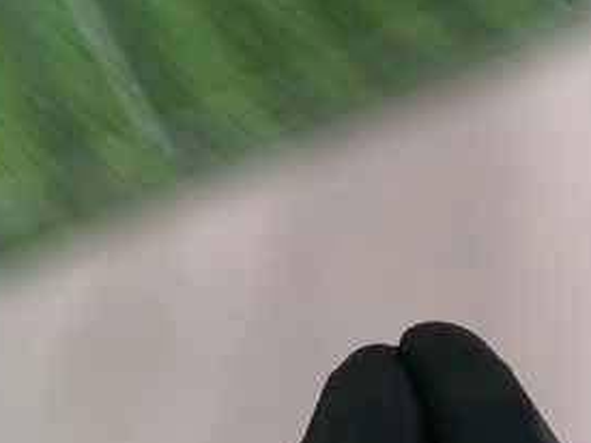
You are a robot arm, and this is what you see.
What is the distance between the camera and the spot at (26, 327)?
The spot at (26, 327) is at a depth of 0.181 m.

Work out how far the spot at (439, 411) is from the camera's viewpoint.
The depth of the spot at (439, 411) is 0.073 m.

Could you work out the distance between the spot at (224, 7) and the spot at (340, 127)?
The direct distance between the spot at (224, 7) and the spot at (340, 127) works out to 0.051 m.

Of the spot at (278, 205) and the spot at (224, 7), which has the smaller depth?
Of the two, the spot at (278, 205) and the spot at (224, 7), the one nearest the camera is the spot at (278, 205).

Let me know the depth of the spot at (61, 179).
The spot at (61, 179) sits 0.202 m from the camera.

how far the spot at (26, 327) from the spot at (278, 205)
The spot at (26, 327) and the spot at (278, 205) sit about 0.060 m from each other.

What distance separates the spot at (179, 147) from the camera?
The depth of the spot at (179, 147) is 0.204 m.

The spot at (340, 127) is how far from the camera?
The camera sees the spot at (340, 127) at a depth of 0.205 m.

